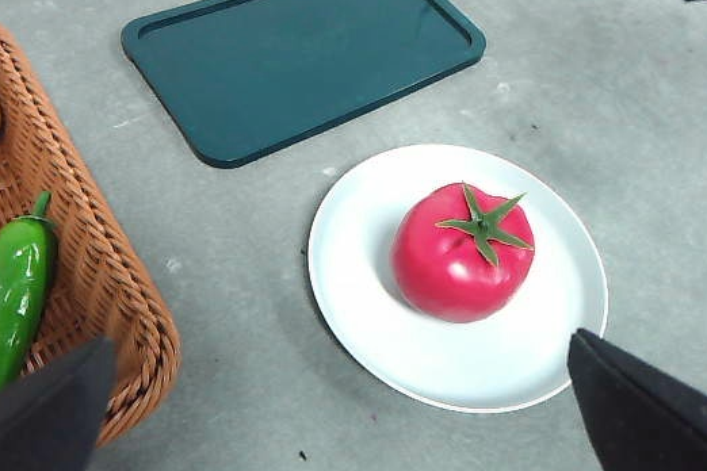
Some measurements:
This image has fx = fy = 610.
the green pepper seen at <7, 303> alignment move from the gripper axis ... Left: 170 millimetres / down: 85 millimetres
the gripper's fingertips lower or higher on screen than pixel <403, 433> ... Higher
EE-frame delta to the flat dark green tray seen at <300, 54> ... Left: 37 millimetres / up: 10 millimetres / forward: 397 millimetres
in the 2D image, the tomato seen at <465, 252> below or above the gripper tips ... Above
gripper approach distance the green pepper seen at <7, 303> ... 167 millimetres
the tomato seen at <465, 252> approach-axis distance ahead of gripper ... 197 millimetres
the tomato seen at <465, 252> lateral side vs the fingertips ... Right
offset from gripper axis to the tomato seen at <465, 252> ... Right: 64 millimetres / down: 71 millimetres
